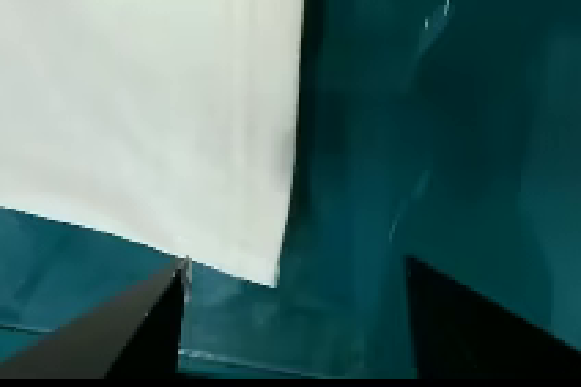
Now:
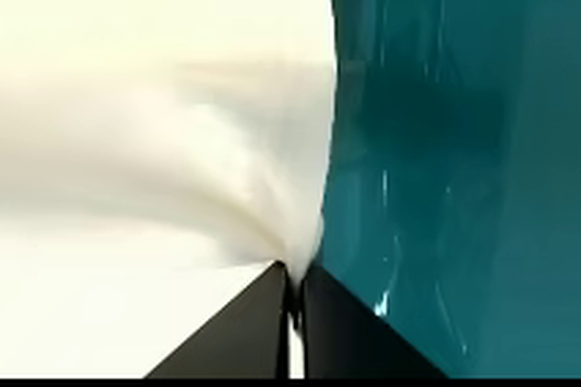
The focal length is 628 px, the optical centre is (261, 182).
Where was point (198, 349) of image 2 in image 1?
on the gripper
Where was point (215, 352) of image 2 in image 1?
on the gripper
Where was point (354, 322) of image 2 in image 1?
on the gripper
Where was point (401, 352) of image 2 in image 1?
on the gripper
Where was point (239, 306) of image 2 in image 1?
on the gripper
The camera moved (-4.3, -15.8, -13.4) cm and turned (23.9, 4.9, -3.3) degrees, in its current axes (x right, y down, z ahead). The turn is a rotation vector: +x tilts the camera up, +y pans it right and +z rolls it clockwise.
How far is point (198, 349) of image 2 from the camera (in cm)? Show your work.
Same point in image 1: it moves with the camera, so can't triangulate
Depth: about 11.3 cm
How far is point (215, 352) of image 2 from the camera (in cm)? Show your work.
Same point in image 1: it moves with the camera, so can't triangulate
Depth: about 11.2 cm
